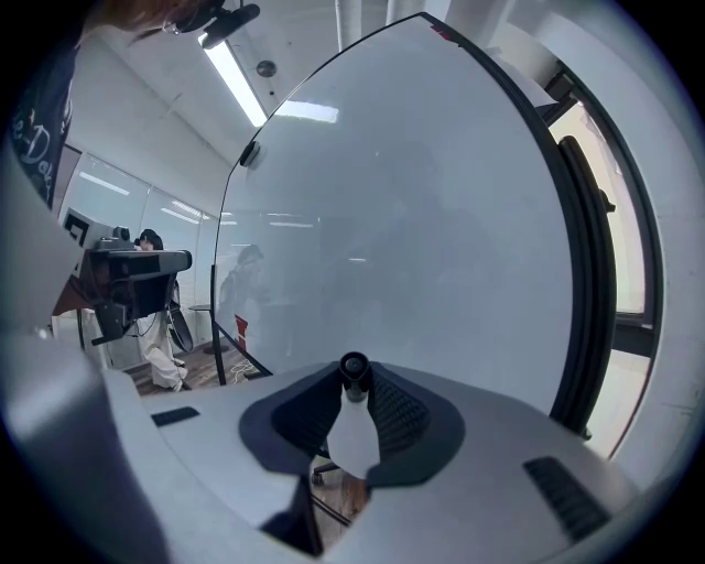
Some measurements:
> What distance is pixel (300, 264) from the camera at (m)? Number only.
0.260
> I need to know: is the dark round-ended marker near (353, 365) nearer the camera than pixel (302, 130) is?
yes
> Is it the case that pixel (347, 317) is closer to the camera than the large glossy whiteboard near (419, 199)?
no
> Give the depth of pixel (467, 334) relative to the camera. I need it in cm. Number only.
12.2
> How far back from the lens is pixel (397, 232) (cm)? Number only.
16.4
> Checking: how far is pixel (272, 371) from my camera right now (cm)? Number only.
31.6
